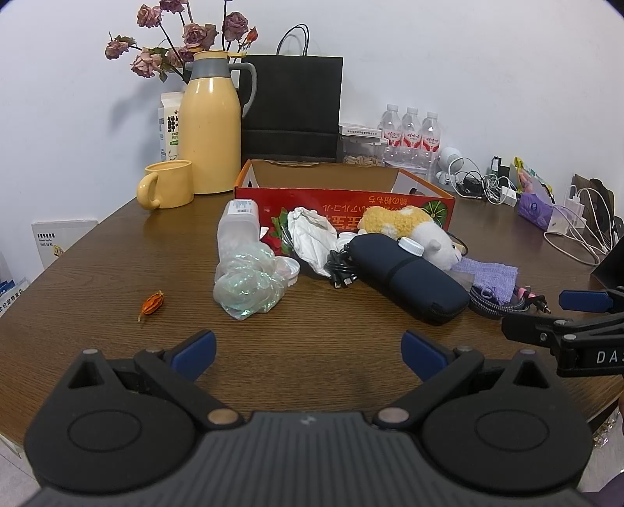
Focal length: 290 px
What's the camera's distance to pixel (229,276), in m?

Pixel (229,276) has a depth from the camera of 0.241 metres.

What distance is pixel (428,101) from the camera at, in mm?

Pixel (428,101) is at a depth of 736 millimetres.

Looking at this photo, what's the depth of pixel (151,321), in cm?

Pixel (151,321) is at a depth of 23.6 centimetres.

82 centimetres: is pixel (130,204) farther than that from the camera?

no

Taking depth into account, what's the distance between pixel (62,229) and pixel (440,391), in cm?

The straight-line distance between pixel (62,229) and pixel (440,391) is 129.2 centimetres.

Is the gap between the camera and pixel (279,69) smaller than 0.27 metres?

no

